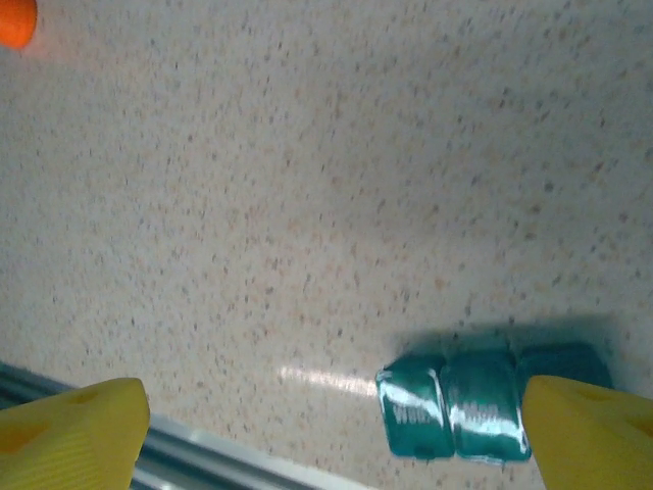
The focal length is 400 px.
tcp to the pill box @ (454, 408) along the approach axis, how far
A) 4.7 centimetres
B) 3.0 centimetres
A) 4.7 centimetres
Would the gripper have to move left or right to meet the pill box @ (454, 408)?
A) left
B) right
B) right
